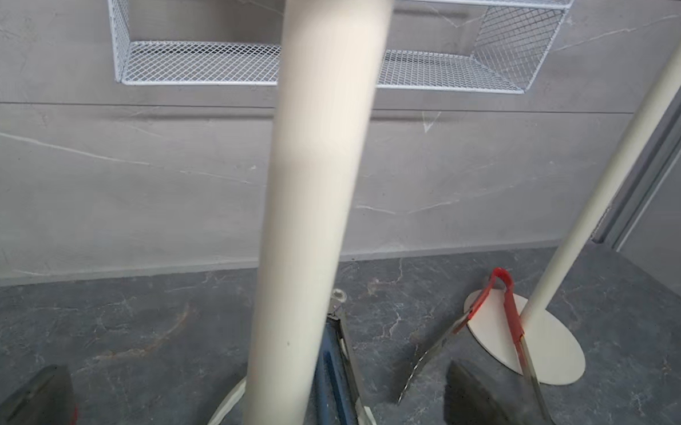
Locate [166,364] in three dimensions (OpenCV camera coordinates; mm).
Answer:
(-194, 157, 411)

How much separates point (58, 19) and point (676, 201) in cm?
96.4

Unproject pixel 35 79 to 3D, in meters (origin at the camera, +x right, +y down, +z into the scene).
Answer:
(-0.334, -0.136, 0.352)

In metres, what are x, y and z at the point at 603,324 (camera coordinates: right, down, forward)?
(0.350, 0.139, 0.643)

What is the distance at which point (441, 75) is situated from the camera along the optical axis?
436 mm

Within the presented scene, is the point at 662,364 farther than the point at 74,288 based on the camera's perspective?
Yes

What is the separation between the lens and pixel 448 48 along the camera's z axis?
53.0cm

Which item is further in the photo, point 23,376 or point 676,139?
point 676,139

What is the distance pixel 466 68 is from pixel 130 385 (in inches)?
19.54

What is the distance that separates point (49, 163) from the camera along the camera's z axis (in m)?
0.401

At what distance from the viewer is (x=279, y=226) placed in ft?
0.266

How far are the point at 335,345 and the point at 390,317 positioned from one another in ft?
0.321

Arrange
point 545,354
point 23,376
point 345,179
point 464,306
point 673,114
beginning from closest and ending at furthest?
point 345,179, point 23,376, point 545,354, point 464,306, point 673,114

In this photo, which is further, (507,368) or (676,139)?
(676,139)

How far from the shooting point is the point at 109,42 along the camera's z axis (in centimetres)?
36.4

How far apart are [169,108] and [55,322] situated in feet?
0.906

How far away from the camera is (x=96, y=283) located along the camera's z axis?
0.466 meters

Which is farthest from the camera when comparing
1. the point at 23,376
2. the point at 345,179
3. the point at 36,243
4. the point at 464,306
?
the point at 464,306

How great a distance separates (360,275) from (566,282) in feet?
1.081

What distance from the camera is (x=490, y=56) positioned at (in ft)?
1.629

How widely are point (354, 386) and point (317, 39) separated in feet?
1.386

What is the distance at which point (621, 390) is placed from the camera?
0.552 metres

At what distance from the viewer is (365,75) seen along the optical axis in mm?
69
